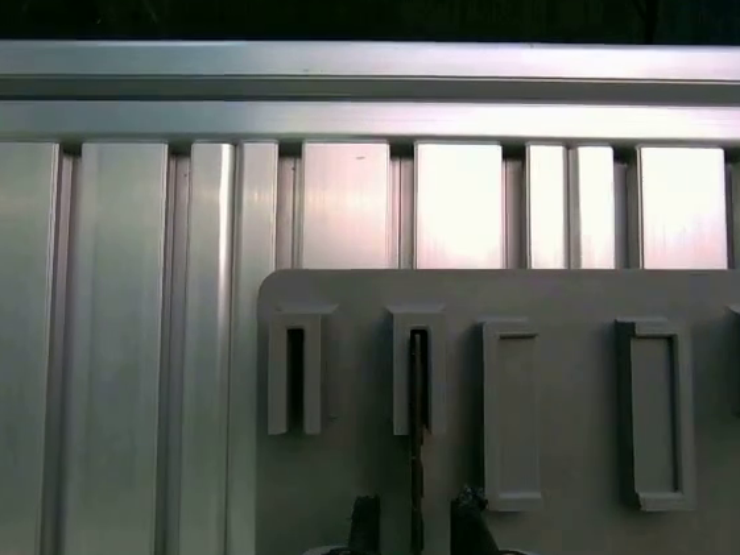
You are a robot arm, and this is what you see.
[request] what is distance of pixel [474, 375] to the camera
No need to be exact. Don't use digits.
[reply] Seven inches
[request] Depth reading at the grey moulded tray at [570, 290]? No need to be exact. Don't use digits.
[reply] Seven inches
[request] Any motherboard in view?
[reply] No
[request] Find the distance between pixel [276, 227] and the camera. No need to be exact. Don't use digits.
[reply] Seven inches
